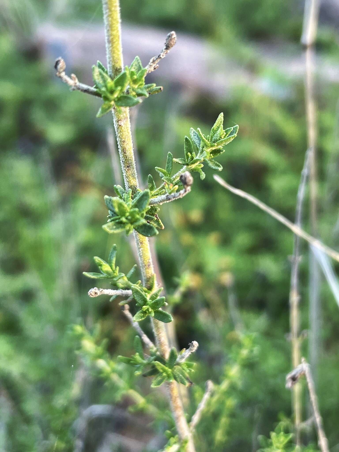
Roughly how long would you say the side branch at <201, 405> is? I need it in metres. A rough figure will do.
0.01
